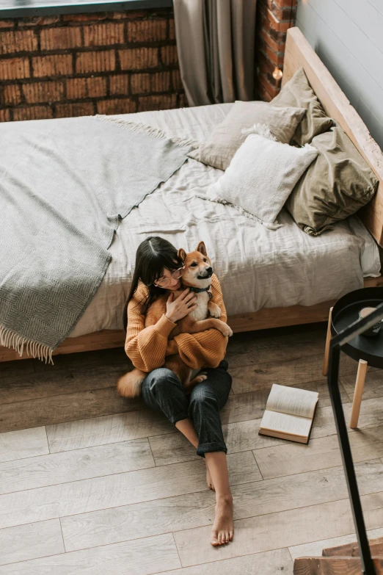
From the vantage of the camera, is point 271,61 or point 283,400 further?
point 271,61

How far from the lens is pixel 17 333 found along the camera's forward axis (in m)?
2.25

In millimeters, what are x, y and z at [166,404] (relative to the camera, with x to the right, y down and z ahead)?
(-81, 385, 2082)

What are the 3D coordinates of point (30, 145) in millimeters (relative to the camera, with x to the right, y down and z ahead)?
(-752, -664, 2965)

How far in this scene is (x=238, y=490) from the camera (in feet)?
6.63

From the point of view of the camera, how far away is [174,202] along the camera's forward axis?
264cm

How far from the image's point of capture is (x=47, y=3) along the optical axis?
3.59 m

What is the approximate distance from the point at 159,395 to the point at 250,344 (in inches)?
24.2

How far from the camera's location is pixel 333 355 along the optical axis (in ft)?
3.63

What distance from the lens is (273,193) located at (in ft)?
8.24

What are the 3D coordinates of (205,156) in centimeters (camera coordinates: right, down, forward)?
(6, -59, 286)

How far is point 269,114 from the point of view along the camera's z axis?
277cm

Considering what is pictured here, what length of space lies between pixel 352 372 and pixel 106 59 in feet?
7.84

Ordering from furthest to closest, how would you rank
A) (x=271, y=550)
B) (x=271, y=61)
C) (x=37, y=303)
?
(x=271, y=61), (x=37, y=303), (x=271, y=550)

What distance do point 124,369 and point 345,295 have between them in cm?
89

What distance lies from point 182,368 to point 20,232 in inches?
32.4

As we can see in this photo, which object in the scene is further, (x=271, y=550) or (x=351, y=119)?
(x=351, y=119)

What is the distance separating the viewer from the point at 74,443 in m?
2.17

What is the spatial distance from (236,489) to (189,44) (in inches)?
104

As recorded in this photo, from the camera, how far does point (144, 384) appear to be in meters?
2.15

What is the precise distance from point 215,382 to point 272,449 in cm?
29

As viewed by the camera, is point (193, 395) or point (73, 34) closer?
point (193, 395)

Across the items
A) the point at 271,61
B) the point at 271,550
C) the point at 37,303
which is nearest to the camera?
the point at 271,550
